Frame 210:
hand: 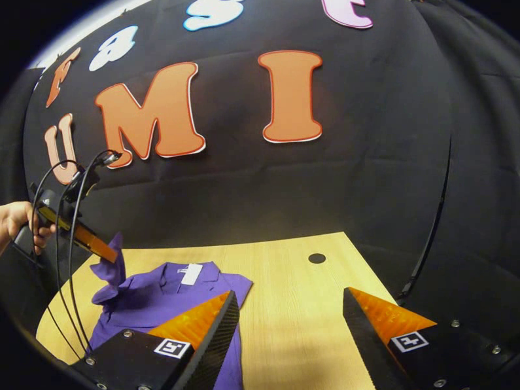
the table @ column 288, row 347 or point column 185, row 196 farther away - point column 185, row 196
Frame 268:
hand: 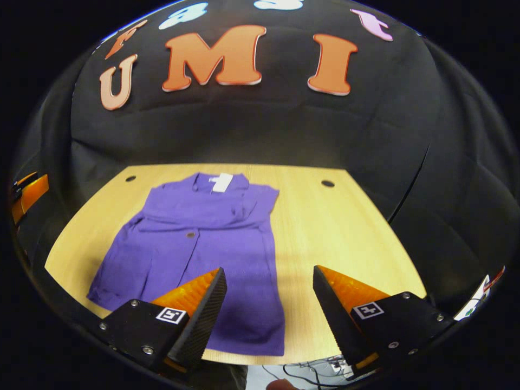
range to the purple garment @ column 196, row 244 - 13.6 inches
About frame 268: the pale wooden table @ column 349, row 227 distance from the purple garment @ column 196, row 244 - 15.1 inches
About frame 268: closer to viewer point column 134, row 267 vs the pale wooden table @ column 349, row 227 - point column 134, row 267
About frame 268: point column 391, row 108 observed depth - 17.7 inches
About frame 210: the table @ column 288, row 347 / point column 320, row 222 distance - 19.0 inches
